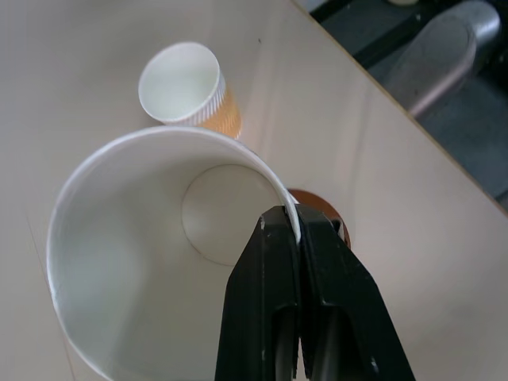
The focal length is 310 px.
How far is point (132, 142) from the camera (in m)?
0.081
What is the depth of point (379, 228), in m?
0.261
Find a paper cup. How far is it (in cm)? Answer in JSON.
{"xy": [144, 236], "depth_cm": 13.6}
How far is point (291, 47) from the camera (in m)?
0.322
